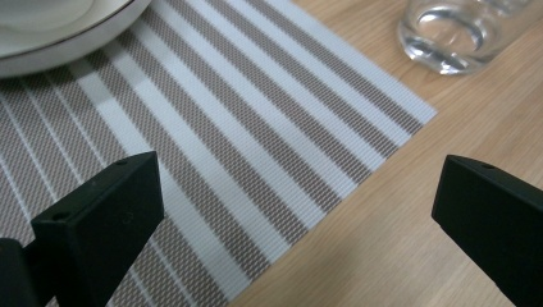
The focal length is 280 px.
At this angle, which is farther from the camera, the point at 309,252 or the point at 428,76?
the point at 428,76

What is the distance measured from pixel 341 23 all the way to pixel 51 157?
196 millimetres

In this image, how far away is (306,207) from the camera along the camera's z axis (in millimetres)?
134

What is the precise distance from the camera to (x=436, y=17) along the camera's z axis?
0.637 ft

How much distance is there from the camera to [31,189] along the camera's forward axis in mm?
134

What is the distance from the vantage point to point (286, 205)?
5.28 inches

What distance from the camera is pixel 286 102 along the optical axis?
0.533 ft

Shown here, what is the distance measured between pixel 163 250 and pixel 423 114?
156mm

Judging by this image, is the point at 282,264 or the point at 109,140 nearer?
the point at 282,264

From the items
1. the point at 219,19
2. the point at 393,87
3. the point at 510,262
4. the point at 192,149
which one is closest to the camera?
the point at 510,262

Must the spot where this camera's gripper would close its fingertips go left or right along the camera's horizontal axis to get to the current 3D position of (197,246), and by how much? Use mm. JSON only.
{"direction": "left", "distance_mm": 43}

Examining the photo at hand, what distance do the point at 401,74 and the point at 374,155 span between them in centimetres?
6.4

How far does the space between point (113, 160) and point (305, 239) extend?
10.5 cm

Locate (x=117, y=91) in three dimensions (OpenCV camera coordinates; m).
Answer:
(-0.091, -0.037, 0.163)

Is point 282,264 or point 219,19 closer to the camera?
point 282,264

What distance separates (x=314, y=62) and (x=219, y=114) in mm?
71

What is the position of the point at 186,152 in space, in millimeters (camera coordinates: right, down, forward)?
(-45, -1, 146)

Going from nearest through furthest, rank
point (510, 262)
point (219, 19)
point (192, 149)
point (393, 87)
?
point (510, 262) < point (192, 149) < point (393, 87) < point (219, 19)

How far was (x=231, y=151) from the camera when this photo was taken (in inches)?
5.78

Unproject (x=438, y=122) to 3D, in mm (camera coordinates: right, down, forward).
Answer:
(96, -18, 160)

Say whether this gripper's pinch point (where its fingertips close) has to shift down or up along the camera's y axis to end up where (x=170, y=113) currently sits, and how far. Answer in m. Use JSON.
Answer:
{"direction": "up", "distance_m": 0.030}

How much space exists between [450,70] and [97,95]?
0.215 metres

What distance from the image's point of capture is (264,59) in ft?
0.584

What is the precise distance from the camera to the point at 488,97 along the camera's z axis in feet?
0.555

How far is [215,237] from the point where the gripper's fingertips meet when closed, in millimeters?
48

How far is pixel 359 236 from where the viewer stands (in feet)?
0.422

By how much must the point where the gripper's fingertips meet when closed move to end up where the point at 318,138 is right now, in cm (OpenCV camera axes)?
(1.6, -1.6, 3.8)
